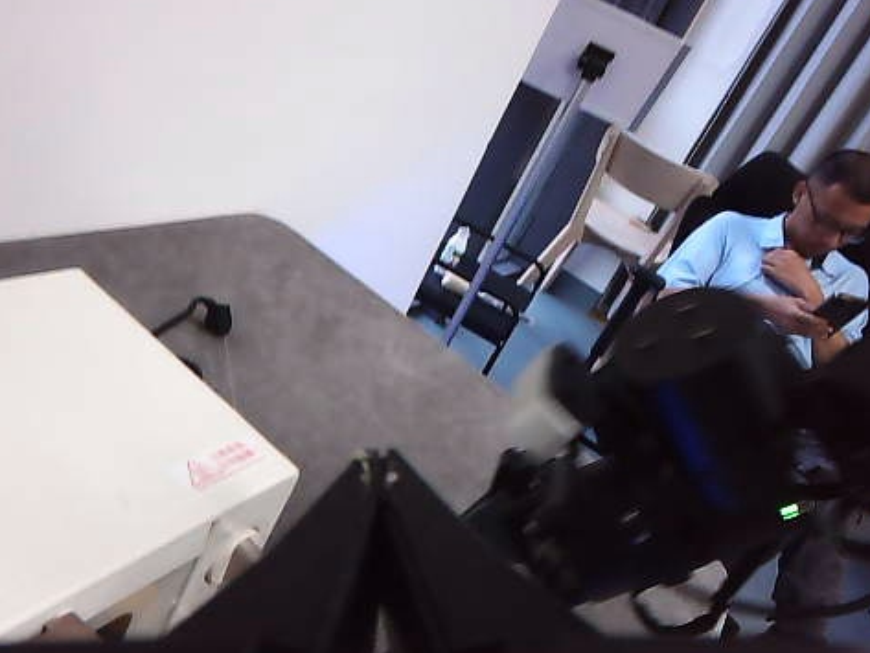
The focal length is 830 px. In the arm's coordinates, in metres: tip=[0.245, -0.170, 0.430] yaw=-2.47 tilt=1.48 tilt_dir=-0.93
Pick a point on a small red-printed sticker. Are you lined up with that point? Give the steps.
Small red-printed sticker: at (227, 460)
Where the gripper would land if lowered straight down: below the image
Offset right in the image ~ -0.011 m
Offset up in the image ~ 0.259 m
Image right, in the arm's axes = (cos(yaw), sin(yaw)) = (cos(-2.47), sin(-2.47)) = (-0.783, -0.622)
Image up, in the arm's axes = (-sin(yaw), cos(yaw)) = (0.622, -0.783)
Move = offset right * image right + offset up * image up = -0.011 * (-0.783, -0.622) + 0.259 * (0.622, -0.783) = (0.170, -0.196) m
Goal = tip + move = (0.245, -0.170) + (0.170, -0.196) = (0.415, -0.366) m
Length of the move = sqrt(0.170**2 + (-0.196)**2) = 0.259 m
Lined up (within 0.02 m)? 0.259 >= 0.02, so no
